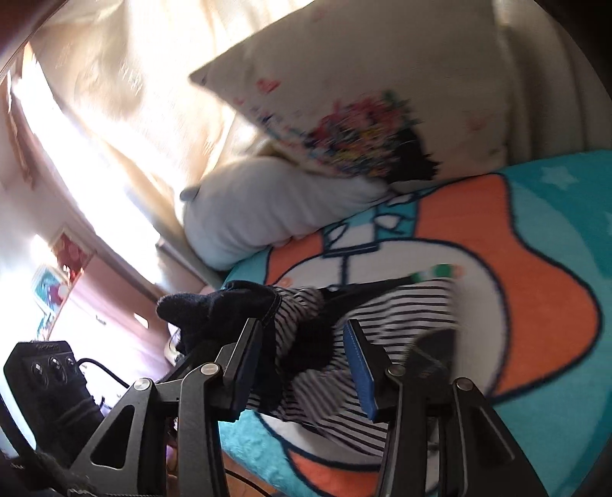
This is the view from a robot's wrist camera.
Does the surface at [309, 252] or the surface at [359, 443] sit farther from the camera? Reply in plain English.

The surface at [309, 252], by depth.

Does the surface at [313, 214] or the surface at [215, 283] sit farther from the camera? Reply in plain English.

The surface at [215, 283], by depth.

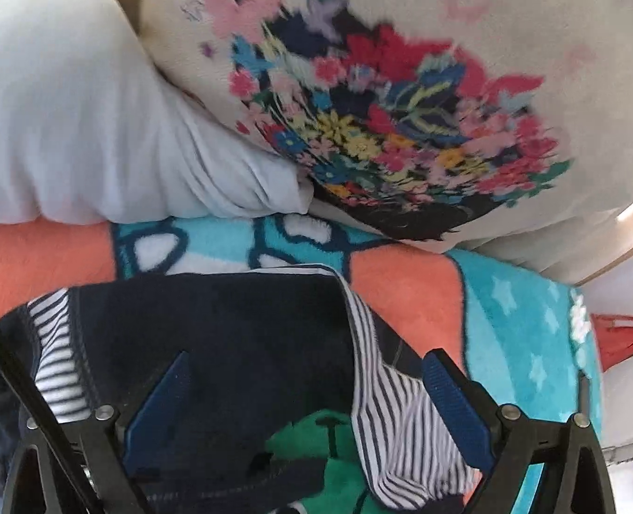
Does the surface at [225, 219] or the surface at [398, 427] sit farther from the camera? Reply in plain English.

The surface at [225, 219], by depth.

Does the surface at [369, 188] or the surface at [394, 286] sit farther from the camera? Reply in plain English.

The surface at [394, 286], by depth.

